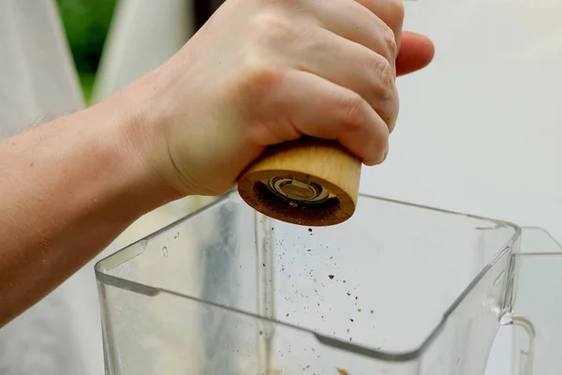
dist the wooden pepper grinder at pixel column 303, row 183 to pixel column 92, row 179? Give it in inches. about 5.0 in
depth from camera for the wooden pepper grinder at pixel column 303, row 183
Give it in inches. about 18.0 in
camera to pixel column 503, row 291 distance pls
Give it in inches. about 22.7 in
